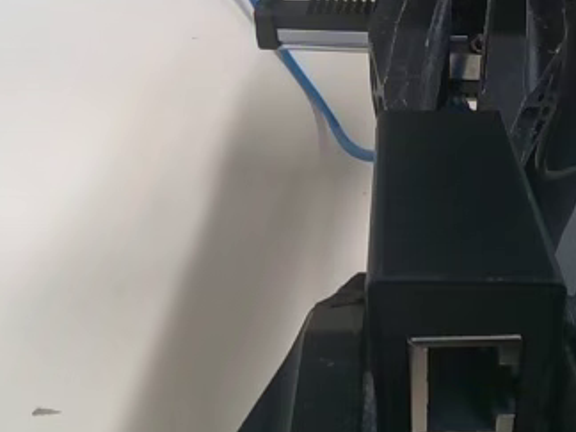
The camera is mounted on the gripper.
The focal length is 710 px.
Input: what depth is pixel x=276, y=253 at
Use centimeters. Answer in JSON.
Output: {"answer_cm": 28.4}
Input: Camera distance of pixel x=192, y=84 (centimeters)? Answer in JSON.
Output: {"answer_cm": 36.6}
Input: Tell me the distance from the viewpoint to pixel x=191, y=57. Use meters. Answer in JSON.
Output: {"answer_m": 0.387}
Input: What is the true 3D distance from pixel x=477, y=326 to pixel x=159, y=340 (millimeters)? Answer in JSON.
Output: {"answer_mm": 177}
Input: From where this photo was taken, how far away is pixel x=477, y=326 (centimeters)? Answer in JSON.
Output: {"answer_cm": 6.9}
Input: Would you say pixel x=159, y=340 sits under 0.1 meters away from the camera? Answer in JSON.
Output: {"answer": false}
